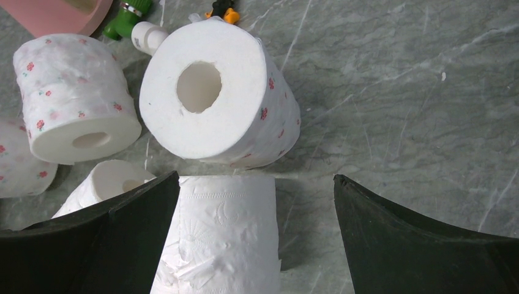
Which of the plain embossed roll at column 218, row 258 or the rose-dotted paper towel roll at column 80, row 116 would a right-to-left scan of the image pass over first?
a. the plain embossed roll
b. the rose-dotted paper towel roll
a
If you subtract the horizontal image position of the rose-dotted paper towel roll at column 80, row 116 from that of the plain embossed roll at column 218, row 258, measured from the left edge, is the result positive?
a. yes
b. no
a
